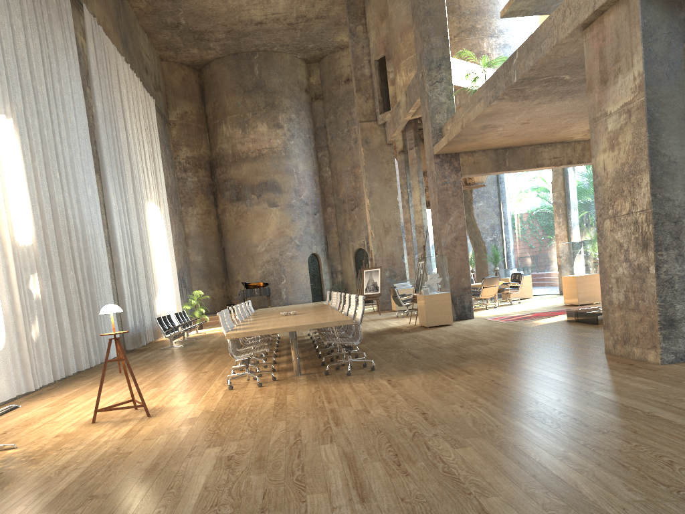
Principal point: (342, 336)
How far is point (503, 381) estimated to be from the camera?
20.6ft

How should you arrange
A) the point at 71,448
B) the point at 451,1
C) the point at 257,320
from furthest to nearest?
1. the point at 451,1
2. the point at 257,320
3. the point at 71,448

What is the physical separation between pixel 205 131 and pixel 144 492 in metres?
26.3

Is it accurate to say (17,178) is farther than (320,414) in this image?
Yes

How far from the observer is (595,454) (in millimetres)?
3709

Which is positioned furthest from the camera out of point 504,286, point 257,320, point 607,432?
point 504,286

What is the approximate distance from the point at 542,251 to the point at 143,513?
35.9m

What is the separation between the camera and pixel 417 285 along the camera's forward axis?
41.3 m

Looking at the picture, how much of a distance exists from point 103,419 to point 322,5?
20616 millimetres

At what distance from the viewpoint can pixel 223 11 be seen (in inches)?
856

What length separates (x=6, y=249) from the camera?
893cm

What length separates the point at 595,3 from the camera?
6353 millimetres

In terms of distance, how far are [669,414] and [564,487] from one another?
169 centimetres

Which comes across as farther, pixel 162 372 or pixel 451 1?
pixel 451 1

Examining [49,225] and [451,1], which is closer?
[49,225]

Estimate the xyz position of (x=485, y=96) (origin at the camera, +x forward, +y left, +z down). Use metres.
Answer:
(10.49, -2.56, -4.29)

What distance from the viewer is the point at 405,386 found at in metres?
6.61

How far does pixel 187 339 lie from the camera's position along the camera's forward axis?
16.8 meters

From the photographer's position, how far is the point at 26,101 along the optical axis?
403 inches

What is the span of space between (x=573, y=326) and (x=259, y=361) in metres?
5.54

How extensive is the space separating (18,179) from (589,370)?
29.8 feet

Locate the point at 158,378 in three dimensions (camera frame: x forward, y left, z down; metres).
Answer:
(9.62, 3.02, 0.69)

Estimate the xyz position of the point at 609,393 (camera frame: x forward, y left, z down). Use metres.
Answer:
(5.25, -2.39, 0.51)
